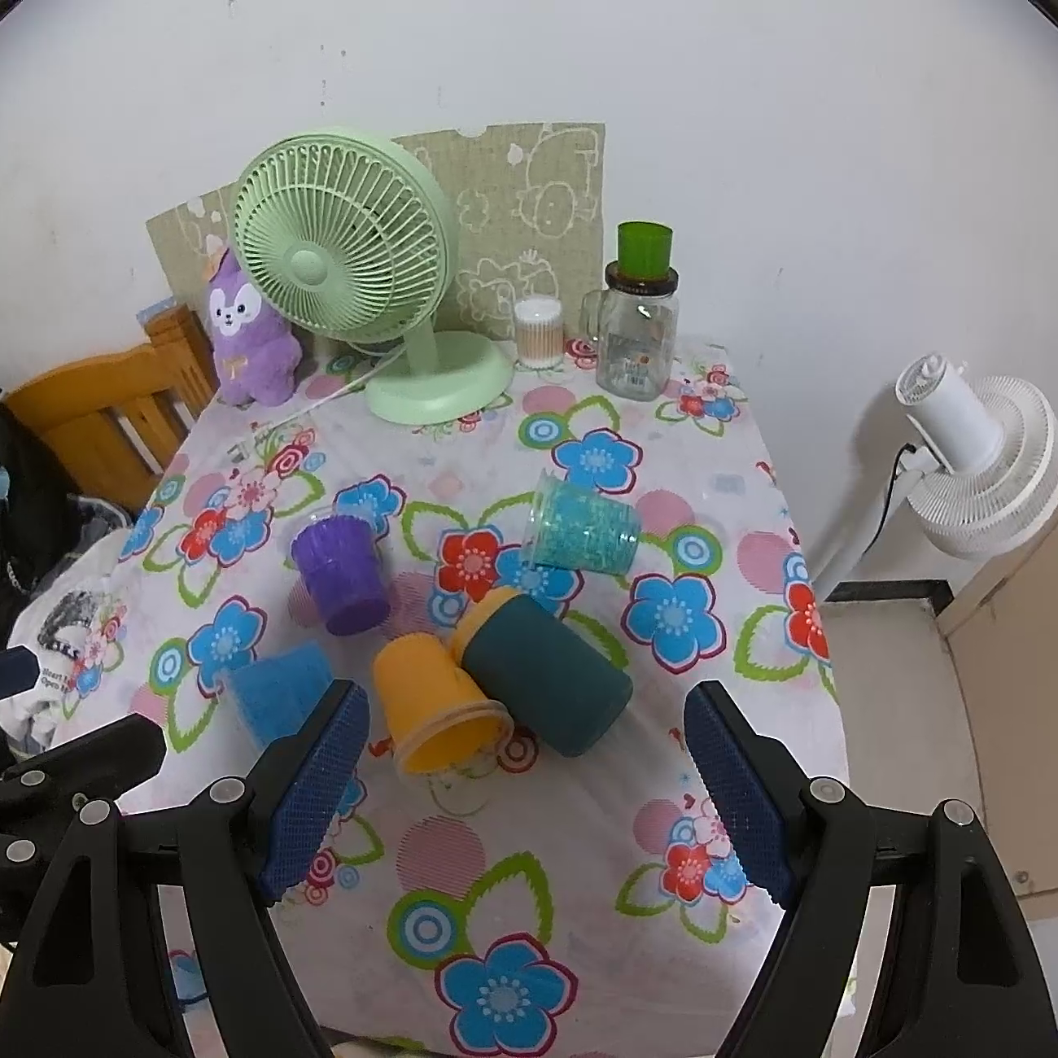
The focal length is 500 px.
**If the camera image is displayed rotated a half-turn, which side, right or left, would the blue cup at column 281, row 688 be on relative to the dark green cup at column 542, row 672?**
Right.

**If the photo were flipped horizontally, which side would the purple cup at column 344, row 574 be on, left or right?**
Right.

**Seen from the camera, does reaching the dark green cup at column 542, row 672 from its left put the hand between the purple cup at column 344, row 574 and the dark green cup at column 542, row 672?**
Yes.

